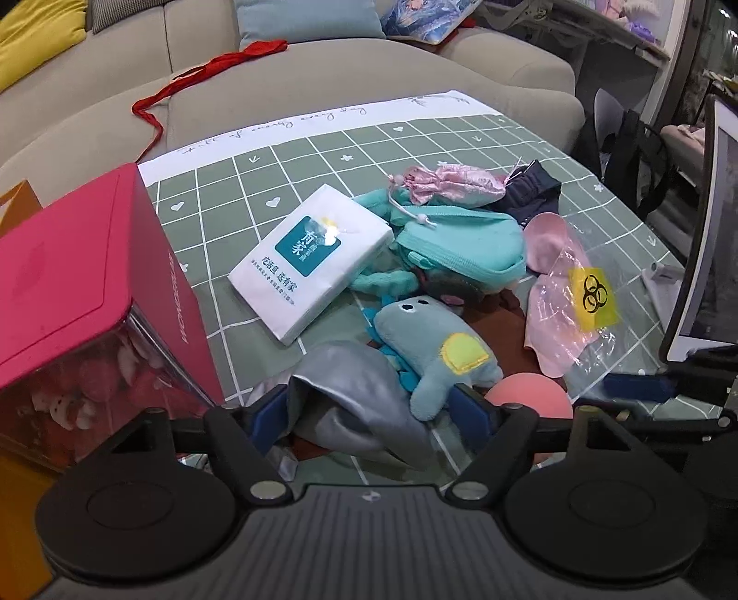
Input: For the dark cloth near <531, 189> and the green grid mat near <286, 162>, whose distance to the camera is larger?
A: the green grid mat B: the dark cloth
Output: A
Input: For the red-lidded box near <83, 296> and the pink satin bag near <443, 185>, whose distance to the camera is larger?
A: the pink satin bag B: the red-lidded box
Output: A
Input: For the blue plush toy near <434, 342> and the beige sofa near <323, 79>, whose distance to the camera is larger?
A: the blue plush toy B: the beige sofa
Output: B
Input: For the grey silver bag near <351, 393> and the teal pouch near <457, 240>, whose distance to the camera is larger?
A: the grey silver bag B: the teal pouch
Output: B
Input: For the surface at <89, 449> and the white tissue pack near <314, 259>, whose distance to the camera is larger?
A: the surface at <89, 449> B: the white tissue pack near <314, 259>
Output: B
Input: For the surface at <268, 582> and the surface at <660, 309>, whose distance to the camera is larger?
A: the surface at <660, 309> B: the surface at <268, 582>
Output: A
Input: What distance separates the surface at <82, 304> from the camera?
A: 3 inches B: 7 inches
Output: A
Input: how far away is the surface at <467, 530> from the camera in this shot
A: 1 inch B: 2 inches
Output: B
